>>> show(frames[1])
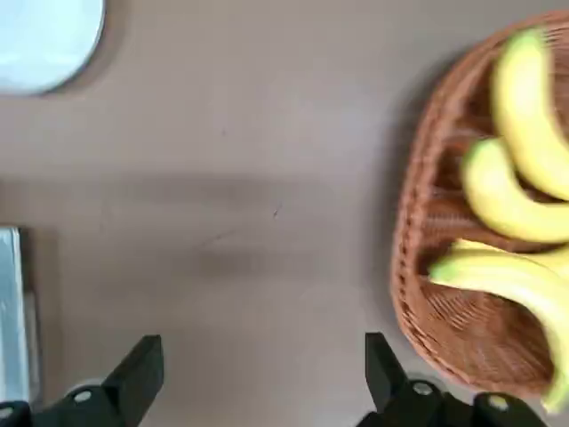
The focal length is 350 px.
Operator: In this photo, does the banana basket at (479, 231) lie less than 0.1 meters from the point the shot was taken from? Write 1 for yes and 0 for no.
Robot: 0
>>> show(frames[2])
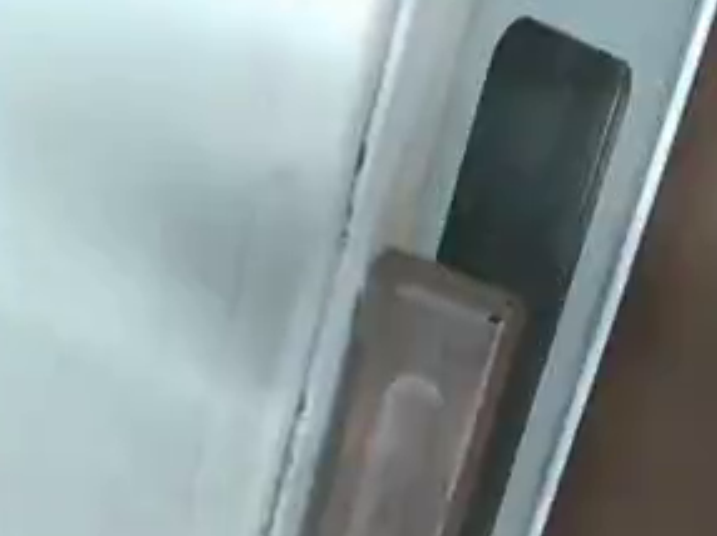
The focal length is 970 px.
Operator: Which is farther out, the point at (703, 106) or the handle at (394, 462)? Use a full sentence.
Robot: Checking the point at (703, 106) against the handle at (394, 462), the farther from the camera turns out to be the point at (703, 106).
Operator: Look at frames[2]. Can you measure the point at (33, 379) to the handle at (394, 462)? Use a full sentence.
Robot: Measured point to point, the point at (33, 379) and the handle at (394, 462) are 0.079 meters apart.
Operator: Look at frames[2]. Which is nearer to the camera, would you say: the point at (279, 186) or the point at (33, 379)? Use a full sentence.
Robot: Of the point at (33, 379) and the point at (279, 186), the one nearer the lens is the point at (279, 186).
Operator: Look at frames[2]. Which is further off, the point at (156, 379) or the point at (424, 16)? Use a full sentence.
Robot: From the camera's viewpoint, the farther of the point at (156, 379) and the point at (424, 16) is the point at (156, 379).
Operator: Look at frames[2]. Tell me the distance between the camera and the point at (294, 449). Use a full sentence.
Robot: The point at (294, 449) has a depth from the camera of 0.167 meters.
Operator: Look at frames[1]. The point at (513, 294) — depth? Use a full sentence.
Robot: Measured from the camera, the point at (513, 294) is 0.288 meters away.
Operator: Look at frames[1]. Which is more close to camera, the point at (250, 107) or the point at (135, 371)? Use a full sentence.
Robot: Of the point at (250, 107) and the point at (135, 371), nearest the camera position is the point at (135, 371).
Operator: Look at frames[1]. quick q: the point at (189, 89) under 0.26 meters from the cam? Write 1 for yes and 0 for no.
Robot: 0
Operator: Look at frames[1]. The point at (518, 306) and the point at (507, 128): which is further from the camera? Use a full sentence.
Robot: Between the point at (518, 306) and the point at (507, 128), the one lying at greater depth is the point at (518, 306).
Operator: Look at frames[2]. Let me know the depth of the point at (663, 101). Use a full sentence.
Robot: The point at (663, 101) has a depth from the camera of 0.275 meters.
